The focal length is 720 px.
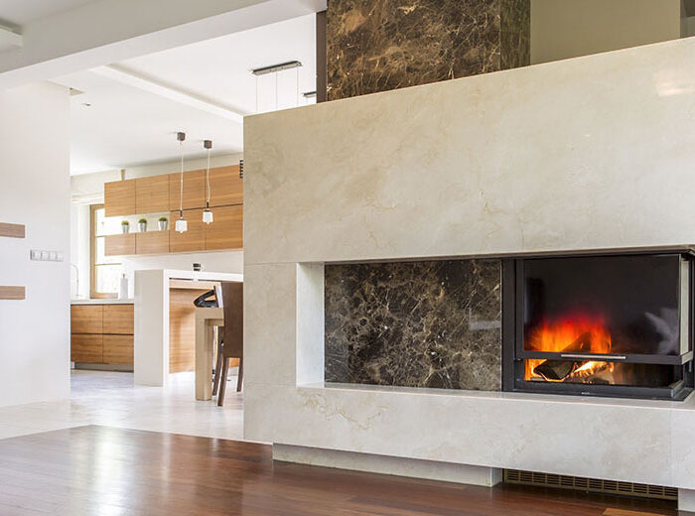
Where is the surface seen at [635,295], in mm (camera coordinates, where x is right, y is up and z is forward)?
(1103, -142, 2746)

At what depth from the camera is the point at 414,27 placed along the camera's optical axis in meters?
3.26

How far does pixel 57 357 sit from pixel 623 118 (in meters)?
4.80

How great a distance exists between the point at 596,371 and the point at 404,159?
1.17m

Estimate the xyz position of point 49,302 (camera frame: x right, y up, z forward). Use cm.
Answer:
(-239, -35, 575)

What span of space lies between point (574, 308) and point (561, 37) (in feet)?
4.70

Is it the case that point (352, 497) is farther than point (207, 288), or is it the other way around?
point (207, 288)

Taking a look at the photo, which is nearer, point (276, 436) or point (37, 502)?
point (37, 502)

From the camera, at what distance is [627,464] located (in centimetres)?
247

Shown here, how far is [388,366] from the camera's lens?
3.21 metres

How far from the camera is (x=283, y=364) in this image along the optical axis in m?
3.26

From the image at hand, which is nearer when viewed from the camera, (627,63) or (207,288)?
(627,63)

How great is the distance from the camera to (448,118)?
2924 millimetres

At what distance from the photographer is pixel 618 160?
8.44 feet

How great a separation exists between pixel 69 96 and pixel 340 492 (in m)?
4.58

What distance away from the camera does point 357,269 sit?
3.33 metres

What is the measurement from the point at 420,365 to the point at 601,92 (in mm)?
1330

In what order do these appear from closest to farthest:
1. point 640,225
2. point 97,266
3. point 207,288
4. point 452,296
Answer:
point 640,225 → point 452,296 → point 207,288 → point 97,266

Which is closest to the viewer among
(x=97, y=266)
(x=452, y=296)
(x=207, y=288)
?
(x=452, y=296)

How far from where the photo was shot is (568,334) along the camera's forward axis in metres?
2.88

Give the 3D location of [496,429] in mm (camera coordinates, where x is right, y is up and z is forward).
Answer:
(564, -647, 2713)

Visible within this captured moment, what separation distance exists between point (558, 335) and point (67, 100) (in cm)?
471

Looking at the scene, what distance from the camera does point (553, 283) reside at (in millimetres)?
2910
